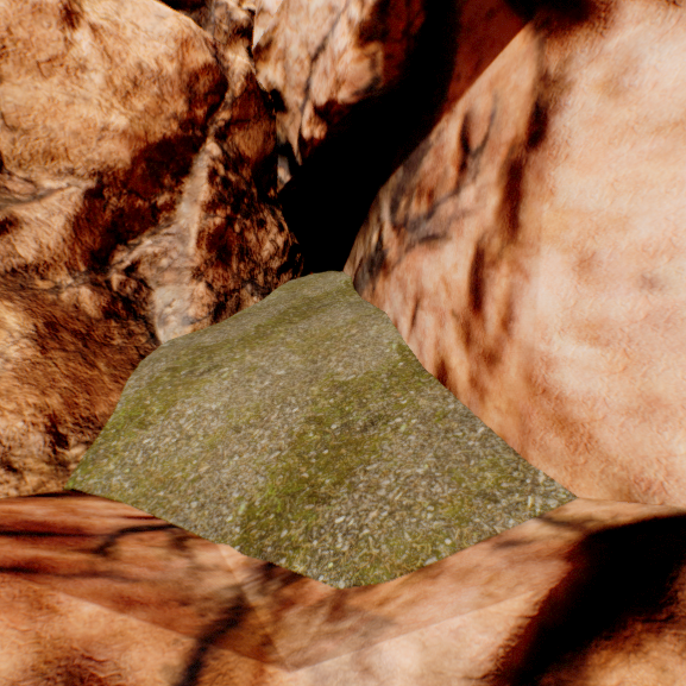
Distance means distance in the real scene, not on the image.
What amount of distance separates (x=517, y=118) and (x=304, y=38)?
5.14 metres

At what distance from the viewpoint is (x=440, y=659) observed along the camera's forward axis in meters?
2.02

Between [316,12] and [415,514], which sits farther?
[316,12]

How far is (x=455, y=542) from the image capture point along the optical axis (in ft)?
9.62

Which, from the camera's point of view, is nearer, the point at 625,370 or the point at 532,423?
the point at 625,370

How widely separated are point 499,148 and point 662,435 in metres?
3.16

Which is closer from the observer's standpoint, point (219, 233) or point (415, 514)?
point (415, 514)

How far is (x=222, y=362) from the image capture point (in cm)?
644

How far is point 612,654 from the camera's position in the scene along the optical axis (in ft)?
6.18

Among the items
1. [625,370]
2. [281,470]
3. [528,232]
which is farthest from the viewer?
[281,470]

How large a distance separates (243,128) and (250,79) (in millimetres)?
895

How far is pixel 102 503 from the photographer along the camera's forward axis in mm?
4409

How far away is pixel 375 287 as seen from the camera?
25.3 feet

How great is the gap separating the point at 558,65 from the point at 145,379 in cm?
678

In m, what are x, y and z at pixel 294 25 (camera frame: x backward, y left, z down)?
(-6.97, 0.90, -5.86)

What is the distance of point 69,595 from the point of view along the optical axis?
2.50 metres

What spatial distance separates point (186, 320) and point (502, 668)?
7.56m

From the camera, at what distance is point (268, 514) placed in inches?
153

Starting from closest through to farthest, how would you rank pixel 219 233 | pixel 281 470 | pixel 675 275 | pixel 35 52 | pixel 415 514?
1. pixel 675 275
2. pixel 415 514
3. pixel 281 470
4. pixel 35 52
5. pixel 219 233

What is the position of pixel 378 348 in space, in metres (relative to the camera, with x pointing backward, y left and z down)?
(-6.03, -0.56, 0.09)

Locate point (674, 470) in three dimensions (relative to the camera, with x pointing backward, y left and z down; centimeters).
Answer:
(-255, -221, 85)

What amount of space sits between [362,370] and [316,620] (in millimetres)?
3436

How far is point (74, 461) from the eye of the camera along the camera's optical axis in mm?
5023
